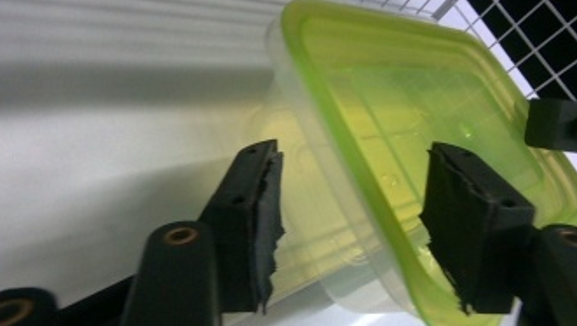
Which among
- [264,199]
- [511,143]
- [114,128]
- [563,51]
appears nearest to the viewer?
[264,199]

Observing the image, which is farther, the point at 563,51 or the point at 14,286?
the point at 563,51

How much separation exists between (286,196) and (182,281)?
0.092 meters

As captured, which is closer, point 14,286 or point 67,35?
point 14,286

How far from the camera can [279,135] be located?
0.161m

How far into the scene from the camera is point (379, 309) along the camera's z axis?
0.523ft

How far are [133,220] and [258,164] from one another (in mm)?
49

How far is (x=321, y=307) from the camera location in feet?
0.480

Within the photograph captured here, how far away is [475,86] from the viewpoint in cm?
19.8

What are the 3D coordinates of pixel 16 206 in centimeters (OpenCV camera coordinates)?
(-6.9, 1.1, 10.1)

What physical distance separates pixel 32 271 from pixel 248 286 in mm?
57

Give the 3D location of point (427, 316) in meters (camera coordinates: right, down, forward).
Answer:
(0.031, 0.034, 0.081)

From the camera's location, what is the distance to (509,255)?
71 millimetres

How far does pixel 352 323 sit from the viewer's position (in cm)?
15.0

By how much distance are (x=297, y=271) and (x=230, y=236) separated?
0.217 feet

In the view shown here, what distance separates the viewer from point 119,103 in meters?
0.131

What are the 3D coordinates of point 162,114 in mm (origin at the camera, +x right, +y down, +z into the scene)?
(-44, -17, 137)

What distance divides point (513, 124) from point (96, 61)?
0.646 ft

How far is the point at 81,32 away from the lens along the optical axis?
0.137 meters

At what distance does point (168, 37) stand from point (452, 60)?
0.476ft

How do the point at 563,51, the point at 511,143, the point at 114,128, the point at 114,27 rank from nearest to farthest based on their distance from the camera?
the point at 114,128
the point at 114,27
the point at 511,143
the point at 563,51

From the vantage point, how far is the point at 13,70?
0.389 feet

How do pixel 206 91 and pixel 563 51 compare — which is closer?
pixel 206 91
